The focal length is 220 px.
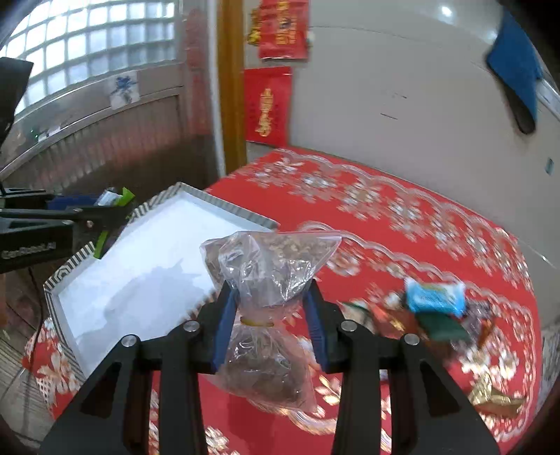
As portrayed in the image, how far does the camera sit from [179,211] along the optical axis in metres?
0.371

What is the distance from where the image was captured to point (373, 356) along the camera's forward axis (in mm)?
57

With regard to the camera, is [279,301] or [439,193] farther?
[439,193]

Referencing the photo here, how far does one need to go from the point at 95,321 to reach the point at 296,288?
0.922ft

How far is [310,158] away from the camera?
0.560 meters

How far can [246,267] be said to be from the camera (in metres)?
0.108

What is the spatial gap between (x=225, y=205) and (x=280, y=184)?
0.520ft

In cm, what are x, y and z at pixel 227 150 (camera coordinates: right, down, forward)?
(-14.2, -27.2, 70.2)

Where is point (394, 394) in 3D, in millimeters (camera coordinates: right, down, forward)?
(43, 56, 47)

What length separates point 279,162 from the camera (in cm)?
54.0

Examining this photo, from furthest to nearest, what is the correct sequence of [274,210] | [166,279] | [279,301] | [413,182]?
1. [413,182]
2. [274,210]
3. [166,279]
4. [279,301]

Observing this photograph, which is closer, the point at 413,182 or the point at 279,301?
the point at 279,301

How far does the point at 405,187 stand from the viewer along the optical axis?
464 mm

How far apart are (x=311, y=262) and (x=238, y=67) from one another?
0.700 metres

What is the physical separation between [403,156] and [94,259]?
73.4 cm

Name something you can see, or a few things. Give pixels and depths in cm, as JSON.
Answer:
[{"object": "red patterned tablecloth", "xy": [385, 217], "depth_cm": 37.0}, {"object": "light blue packet", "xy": [436, 298], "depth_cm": 19.0}]

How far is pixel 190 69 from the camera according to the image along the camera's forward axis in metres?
0.460

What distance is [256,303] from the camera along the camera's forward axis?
101mm
